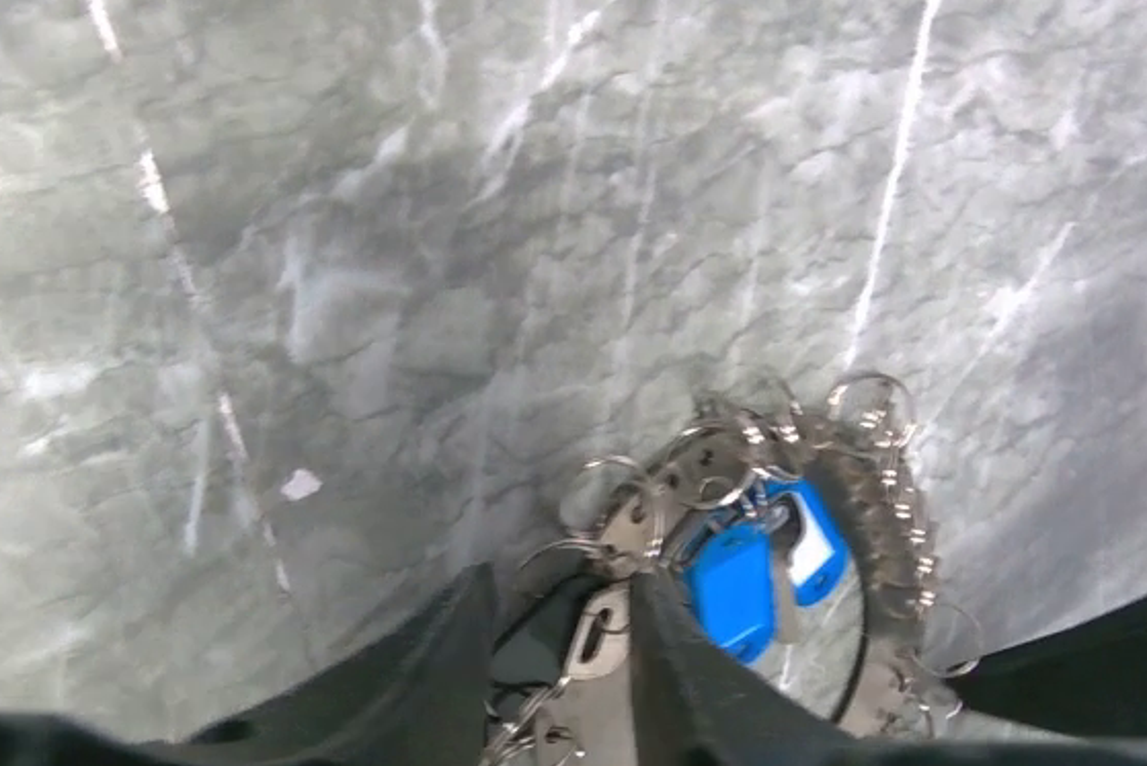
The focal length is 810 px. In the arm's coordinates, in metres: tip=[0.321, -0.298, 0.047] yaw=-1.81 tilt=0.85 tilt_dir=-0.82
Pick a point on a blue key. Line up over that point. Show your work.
Blue key: pixel (731, 588)
Where the gripper would land: (487, 544)
Offset right in the image ≈ 0.062 m
Offset up in the image ≈ -0.017 m
Image right, in the arm's axes = (cos(yaw), sin(yaw)) = (cos(-1.81), sin(-1.81)) = (-0.237, -0.972)
Image up, in the arm's axes = (-sin(yaw), cos(yaw)) = (0.972, -0.237)
Move = offset right × image right + offset up × image up = 0.062 × (-0.237, -0.972) + (-0.017) × (0.972, -0.237) = (-0.031, -0.056) m
Goal = tip + move = (0.321, -0.298) + (-0.031, -0.056) = (0.290, -0.354) m
Distance to move = √((-0.031)² + (-0.056)²) = 0.064 m
Lined up before the move (within 0.02 m)? 0.064 ≥ 0.02, so no
